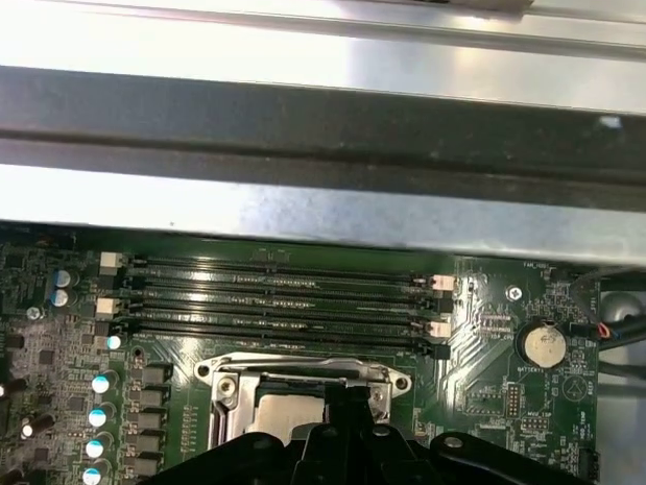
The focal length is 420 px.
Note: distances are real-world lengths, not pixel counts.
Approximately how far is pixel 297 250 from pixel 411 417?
0.096 m

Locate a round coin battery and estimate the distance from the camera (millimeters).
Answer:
(541, 342), 194 millimeters

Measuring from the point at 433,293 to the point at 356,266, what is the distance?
0.123 feet

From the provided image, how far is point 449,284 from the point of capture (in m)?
0.182

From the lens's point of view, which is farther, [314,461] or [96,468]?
[96,468]

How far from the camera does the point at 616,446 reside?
0.212m

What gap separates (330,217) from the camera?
0.167 feet

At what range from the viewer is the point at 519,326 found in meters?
0.200

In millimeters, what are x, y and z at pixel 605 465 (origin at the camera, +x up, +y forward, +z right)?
(-115, 211, 145)

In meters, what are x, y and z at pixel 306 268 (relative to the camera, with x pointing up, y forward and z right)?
(-0.012, 0.197, -0.008)

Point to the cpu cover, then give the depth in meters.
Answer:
(302, 369), 0.193 meters

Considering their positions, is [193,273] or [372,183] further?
[193,273]

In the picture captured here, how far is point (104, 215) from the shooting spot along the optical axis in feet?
0.164

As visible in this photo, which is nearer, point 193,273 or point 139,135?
point 139,135

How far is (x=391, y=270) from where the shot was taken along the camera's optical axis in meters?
0.198

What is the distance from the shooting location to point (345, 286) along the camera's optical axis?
7.76 inches

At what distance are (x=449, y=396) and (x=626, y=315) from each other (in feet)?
0.346

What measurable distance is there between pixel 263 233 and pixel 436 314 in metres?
0.150

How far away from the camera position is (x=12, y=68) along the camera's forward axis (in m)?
0.050
